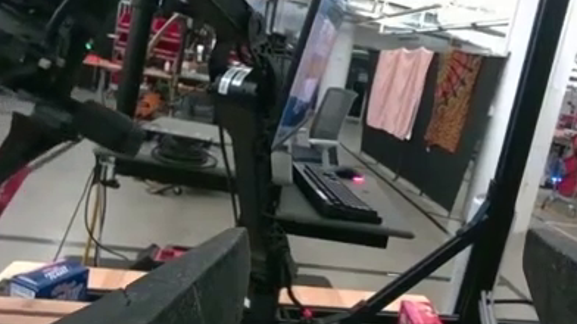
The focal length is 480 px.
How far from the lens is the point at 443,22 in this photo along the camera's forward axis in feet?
16.225

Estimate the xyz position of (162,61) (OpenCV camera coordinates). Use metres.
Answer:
(-1.105, -0.899, 4.418)

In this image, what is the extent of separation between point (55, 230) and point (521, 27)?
412.7 cm

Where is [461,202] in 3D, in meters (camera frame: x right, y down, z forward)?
(1.724, 0.402, 4.587)

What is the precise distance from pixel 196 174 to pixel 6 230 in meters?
2.215

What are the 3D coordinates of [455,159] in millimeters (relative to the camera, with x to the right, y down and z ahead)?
(1654, -23, 4565)

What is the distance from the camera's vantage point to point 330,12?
3.539 feet

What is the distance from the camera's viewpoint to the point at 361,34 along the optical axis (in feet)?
18.081

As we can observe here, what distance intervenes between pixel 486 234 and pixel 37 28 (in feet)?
2.228

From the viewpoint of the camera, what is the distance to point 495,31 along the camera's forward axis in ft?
15.411

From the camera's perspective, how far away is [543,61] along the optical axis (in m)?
0.690

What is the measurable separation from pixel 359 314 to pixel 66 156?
431.0 centimetres

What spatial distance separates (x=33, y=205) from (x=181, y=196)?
38.52 inches

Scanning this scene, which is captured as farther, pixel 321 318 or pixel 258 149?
pixel 321 318

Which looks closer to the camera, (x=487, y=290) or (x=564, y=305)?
(x=564, y=305)

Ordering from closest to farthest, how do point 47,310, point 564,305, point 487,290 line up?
point 564,305
point 47,310
point 487,290

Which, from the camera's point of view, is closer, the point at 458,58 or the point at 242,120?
the point at 242,120

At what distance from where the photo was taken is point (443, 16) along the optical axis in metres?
4.941

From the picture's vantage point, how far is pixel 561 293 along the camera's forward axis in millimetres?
85

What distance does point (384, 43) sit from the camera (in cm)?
549.0

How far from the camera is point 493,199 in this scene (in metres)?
0.744

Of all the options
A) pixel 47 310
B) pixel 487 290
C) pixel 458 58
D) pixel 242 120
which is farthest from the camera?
pixel 458 58

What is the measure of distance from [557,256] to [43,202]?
12.050 ft
